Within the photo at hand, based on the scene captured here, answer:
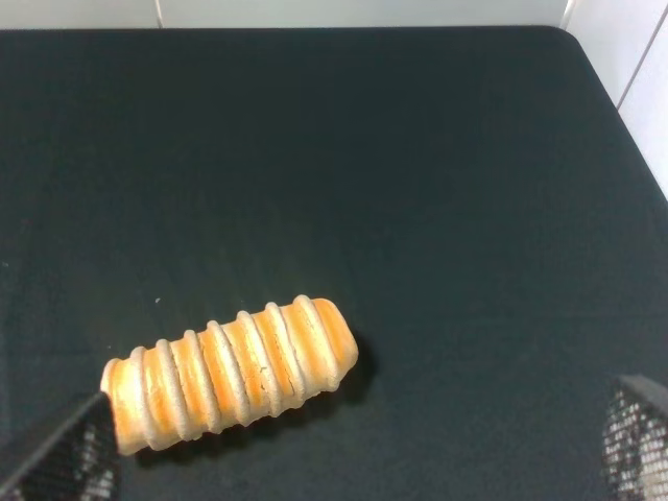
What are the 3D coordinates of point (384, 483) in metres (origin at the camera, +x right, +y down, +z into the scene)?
(0.030, 0.128, 0.353)

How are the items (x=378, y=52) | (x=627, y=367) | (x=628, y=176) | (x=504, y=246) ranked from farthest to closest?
(x=378, y=52)
(x=628, y=176)
(x=504, y=246)
(x=627, y=367)

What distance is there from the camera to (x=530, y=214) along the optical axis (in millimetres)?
493

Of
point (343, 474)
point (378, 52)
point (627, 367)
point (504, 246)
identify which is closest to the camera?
point (343, 474)

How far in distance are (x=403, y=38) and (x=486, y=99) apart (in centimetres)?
11.9

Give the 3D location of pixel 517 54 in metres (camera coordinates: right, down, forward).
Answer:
(0.186, -0.200, 0.636)

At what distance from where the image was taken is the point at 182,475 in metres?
0.35

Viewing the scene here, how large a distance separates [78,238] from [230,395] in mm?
187

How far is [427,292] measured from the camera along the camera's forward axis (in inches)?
17.27

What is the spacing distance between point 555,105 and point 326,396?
0.37 metres

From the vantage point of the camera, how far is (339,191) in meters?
0.50

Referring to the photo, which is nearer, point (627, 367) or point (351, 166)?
point (627, 367)

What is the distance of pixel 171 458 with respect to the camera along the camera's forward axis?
1.171 ft

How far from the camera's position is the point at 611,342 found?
1.375 feet

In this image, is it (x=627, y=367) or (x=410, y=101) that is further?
(x=410, y=101)

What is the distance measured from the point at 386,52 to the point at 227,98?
171 mm

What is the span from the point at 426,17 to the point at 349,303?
1.191ft

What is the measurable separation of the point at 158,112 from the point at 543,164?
1.088 feet

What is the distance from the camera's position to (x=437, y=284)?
44.4 centimetres

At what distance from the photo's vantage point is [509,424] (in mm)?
379

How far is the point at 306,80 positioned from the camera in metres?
0.59

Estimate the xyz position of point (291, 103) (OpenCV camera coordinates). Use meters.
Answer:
(-0.036, -0.135, 0.564)

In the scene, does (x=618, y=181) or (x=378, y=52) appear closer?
(x=618, y=181)
